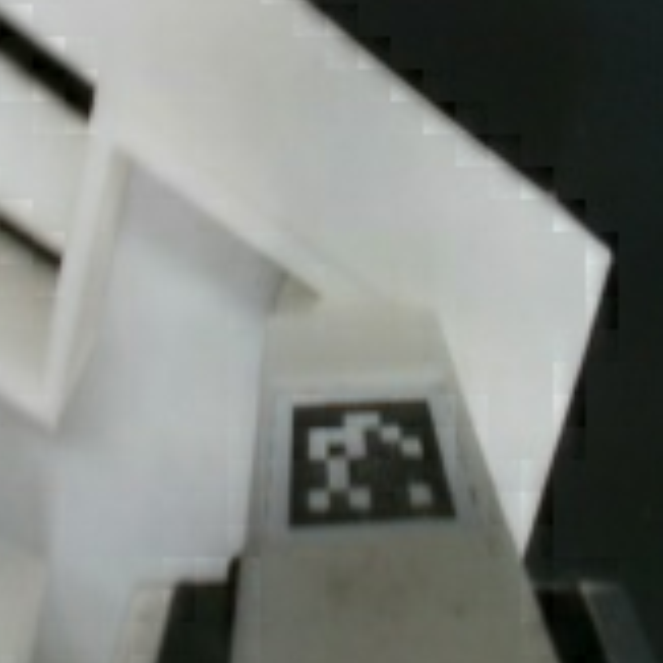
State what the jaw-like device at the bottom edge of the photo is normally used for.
It is a gripper, normally used for grasping and holding objects.
depth of the surface at column 144, row 400
Give it in centimetres.
14.7cm.
How far away does the point at column 368, row 567 sit from the point where this was shot (centimetres)?
6.8cm.
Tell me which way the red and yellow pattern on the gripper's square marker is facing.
The marker's pattern isn't red and yellow; it is black and white.
Estimate how far from the lens the surface at column 197, row 262 is. Give it in centimetres.
14.2cm.
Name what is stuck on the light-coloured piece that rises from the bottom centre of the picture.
A square fiducial marker
